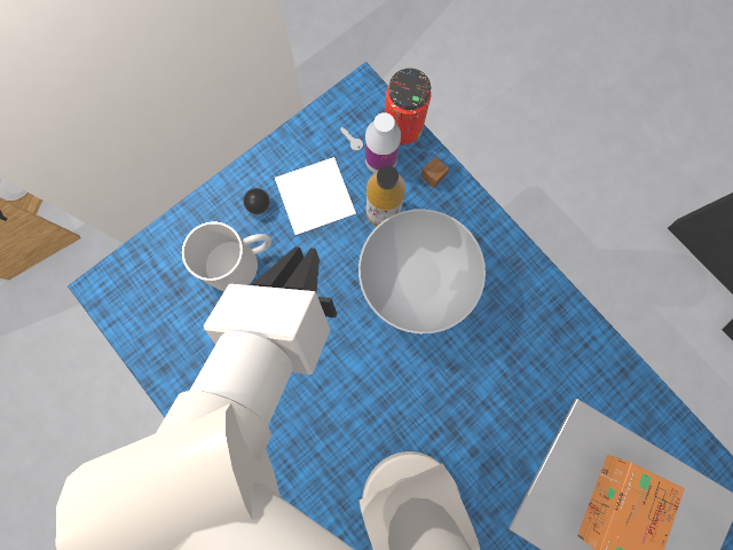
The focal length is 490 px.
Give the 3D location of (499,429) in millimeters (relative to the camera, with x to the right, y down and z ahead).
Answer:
(205, 237, 757)

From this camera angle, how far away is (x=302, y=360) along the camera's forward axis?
44.0 cm

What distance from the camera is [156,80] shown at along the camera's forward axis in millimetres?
987

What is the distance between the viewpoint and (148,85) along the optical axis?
3.224 feet

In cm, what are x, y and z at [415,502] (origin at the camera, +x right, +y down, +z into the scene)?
(5.8, 26.9, 58.3)

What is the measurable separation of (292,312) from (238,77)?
90.2 cm

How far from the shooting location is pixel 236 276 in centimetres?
72.3

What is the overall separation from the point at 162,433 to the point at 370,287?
0.440m

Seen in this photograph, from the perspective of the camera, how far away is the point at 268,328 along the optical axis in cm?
43.0

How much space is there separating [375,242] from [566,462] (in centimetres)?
41.7

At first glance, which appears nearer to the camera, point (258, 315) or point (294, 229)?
point (258, 315)

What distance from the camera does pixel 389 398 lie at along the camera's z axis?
2.507 feet

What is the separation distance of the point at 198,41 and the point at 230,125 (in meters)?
0.314

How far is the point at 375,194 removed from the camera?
0.701 m

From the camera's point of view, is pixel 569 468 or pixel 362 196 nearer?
pixel 569 468

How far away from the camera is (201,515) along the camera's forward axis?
12.37 inches

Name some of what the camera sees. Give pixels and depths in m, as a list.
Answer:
- block (434,172): 0.802 m
- bottle (381,142): 0.736 m
- tile (315,196): 0.823 m
- bowl (422,270): 0.799 m

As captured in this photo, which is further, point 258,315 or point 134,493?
point 258,315
